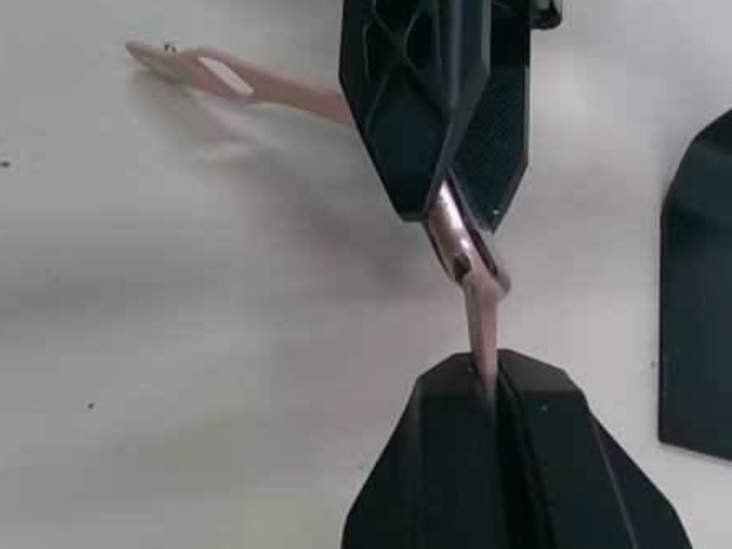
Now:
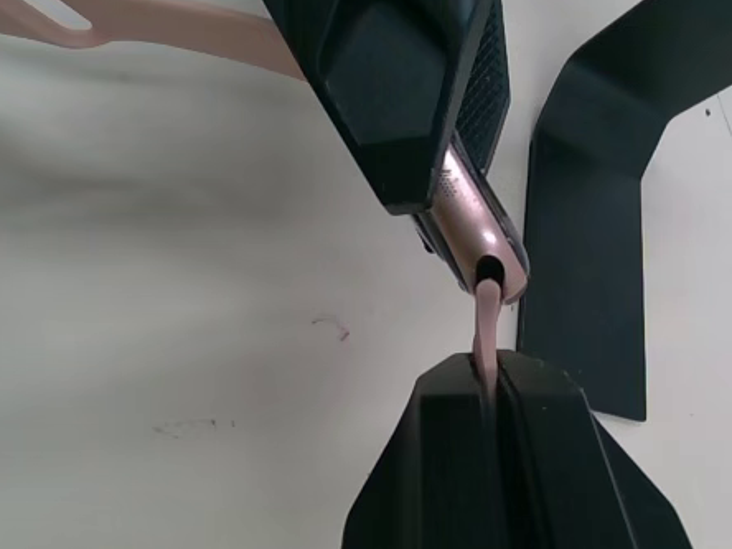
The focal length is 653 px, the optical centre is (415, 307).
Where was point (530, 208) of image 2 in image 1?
[664, 274]
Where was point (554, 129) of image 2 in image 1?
[683, 201]
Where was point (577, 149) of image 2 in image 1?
[705, 218]
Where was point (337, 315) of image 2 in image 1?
hidden
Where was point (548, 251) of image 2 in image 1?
[683, 311]
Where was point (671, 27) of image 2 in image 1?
out of view
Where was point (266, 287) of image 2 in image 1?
[443, 342]
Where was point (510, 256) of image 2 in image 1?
moved
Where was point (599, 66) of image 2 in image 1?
[723, 144]
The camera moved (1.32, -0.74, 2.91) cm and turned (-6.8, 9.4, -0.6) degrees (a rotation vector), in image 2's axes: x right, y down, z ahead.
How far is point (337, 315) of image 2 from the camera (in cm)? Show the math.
Match in image 1: hidden, so can't triangulate
Depth by eye ≈ 16.3 cm
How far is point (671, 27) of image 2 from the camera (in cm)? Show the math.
Match in image 1: out of view, so can't triangulate
Depth by eye ≈ 20.3 cm
